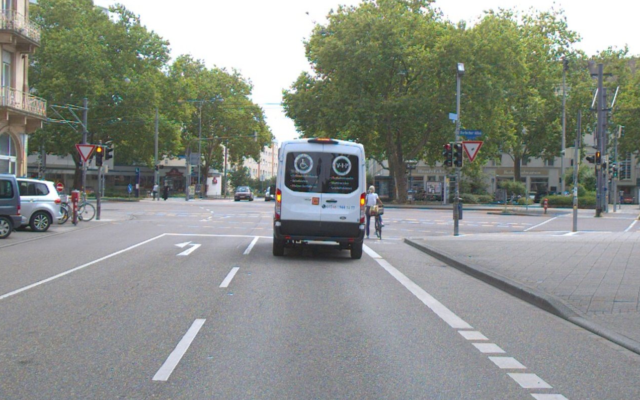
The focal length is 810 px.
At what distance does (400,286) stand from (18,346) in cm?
666

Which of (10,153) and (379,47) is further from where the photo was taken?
(379,47)

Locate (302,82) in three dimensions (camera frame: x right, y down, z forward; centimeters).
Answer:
(-160, -1041, 7530)

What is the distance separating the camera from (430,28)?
70.6 meters

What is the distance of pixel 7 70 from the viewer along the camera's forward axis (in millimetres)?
41932

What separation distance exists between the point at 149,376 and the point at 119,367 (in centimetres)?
53

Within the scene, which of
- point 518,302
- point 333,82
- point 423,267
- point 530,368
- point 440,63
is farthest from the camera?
point 333,82

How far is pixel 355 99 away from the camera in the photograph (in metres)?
70.3

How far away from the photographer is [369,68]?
69.0m

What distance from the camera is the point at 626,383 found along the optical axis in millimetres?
6499

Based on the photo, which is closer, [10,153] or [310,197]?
[310,197]

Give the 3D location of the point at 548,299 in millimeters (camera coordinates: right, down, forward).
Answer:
(3140, 1307, 11044)

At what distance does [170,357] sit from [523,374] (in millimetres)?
3054

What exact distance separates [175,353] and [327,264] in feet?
30.2

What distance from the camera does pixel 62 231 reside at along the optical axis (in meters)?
27.9

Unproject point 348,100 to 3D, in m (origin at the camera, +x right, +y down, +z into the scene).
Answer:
(2.50, -8.27, 70.70)

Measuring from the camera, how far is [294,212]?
17.4m

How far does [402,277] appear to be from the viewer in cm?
1438

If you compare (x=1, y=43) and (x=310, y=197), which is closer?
(x=310, y=197)

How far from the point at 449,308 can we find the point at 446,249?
9.52m

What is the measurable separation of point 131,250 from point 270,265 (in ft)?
19.0

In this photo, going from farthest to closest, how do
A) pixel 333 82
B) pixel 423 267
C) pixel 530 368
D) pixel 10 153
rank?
pixel 333 82, pixel 10 153, pixel 423 267, pixel 530 368

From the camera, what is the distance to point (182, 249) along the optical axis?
66.4 feet
